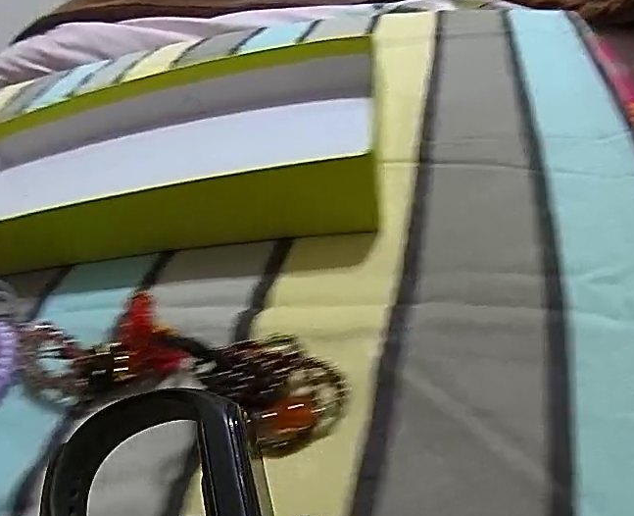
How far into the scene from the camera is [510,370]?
0.168 meters

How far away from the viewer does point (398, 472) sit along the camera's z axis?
0.149 meters

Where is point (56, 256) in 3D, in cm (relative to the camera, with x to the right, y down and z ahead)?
(-11.9, -0.4, 26.2)

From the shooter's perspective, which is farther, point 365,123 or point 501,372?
point 365,123

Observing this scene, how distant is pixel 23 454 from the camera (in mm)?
177

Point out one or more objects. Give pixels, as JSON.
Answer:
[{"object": "smooth rubbery black band", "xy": [150, 495]}]

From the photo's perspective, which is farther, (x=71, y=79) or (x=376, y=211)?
(x=71, y=79)

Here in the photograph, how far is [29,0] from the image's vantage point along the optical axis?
1.526 m

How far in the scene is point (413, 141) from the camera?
29.1 centimetres

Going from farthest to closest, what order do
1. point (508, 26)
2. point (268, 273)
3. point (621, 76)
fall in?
point (508, 26) > point (621, 76) > point (268, 273)

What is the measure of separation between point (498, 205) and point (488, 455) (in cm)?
11.7

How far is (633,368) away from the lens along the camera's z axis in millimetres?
159

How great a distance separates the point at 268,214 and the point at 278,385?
87mm

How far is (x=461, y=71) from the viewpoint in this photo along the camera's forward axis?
358mm

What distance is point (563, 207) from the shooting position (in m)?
0.226

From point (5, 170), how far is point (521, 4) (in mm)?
509

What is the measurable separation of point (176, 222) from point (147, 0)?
2.349ft

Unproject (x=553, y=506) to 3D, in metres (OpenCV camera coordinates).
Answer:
(0.060, 0.057, 0.131)
